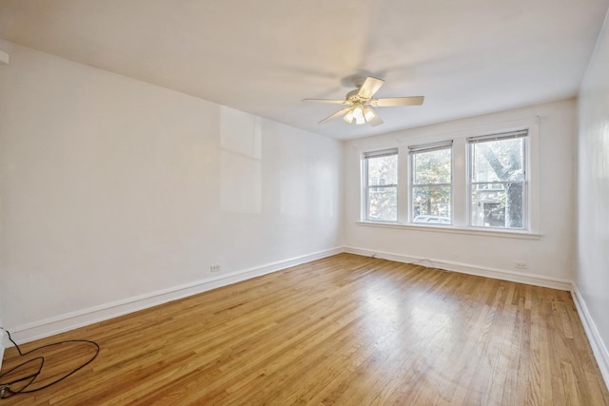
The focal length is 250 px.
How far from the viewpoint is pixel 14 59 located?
212cm

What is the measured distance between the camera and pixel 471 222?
13.6 ft

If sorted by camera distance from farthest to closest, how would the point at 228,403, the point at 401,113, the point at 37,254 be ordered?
the point at 401,113, the point at 37,254, the point at 228,403

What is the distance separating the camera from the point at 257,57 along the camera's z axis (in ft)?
7.68

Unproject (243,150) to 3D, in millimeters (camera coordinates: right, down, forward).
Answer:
(-925, -789, 3795)

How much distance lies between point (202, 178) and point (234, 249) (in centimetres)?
113

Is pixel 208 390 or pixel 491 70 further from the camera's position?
pixel 491 70

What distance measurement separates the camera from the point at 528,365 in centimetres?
187

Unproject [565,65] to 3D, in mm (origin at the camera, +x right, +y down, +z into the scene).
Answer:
(2565, -1355, 2473)

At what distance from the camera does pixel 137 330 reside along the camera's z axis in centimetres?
238

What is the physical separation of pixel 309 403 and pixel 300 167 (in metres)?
3.69

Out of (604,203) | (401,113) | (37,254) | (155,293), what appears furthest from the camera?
(401,113)

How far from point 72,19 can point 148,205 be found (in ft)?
5.62

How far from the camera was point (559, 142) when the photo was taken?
338cm

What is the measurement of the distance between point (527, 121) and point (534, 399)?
11.7 feet

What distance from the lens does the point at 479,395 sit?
5.24 feet

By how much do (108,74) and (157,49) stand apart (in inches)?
30.9

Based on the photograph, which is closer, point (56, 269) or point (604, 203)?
point (604, 203)

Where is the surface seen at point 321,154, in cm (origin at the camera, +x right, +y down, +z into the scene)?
(34, -100, 516)

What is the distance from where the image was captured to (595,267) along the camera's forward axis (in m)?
2.15

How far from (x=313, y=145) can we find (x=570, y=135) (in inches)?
147

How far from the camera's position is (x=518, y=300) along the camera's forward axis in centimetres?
301

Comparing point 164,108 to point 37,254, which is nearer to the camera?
point 37,254
